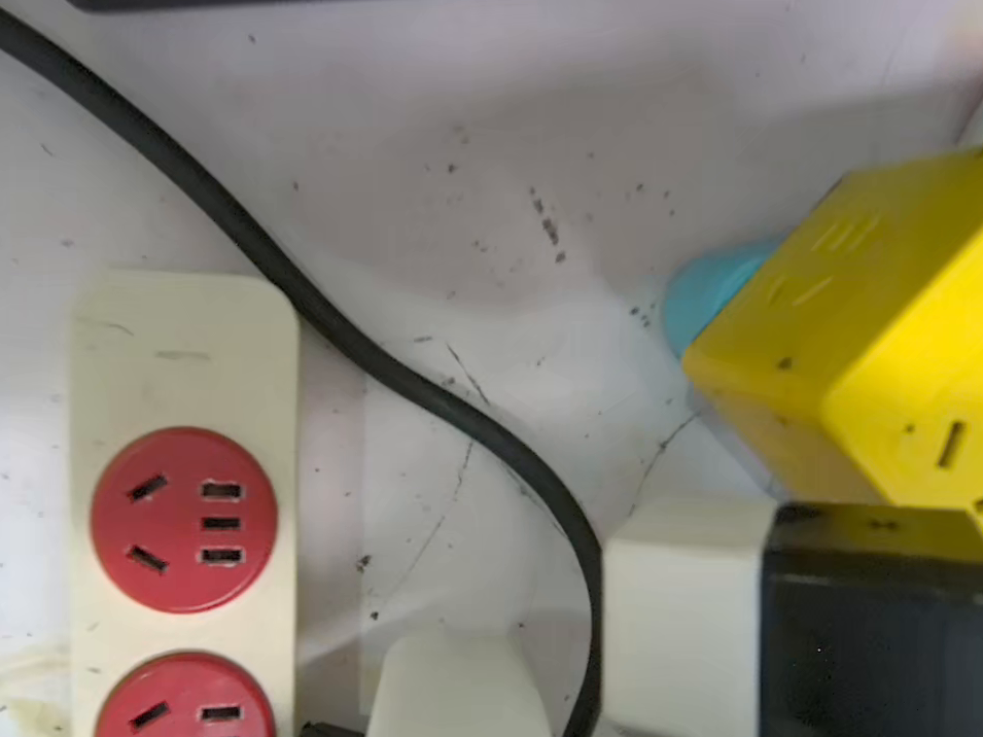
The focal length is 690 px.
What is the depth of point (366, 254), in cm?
17.5
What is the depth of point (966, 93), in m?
0.210
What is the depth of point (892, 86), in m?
0.204
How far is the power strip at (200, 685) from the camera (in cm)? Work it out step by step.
Real size ≈ 4.6 cm
Edges: (71, 684), (296, 686)
Apparent size = √((296 − 71)² + (686 − 684)²) = 225 px
Depth = focal length × real size ÷ apparent size = 690 × 4.6 ÷ 225 = 14.1 cm
